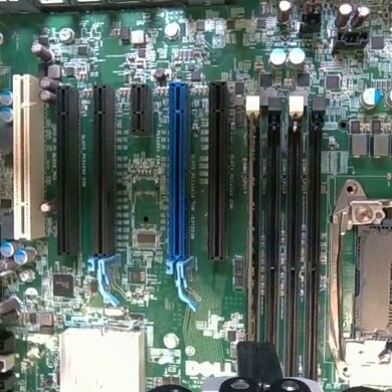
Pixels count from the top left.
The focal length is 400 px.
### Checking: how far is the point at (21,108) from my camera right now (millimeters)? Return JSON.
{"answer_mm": 212}

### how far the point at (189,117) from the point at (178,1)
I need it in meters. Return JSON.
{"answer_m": 0.061}

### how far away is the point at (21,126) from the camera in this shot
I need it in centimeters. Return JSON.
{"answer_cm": 21.3}

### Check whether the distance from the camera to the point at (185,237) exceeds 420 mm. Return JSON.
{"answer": false}

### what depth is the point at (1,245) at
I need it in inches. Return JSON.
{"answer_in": 8.8}

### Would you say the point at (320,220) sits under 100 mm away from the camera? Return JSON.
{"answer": false}

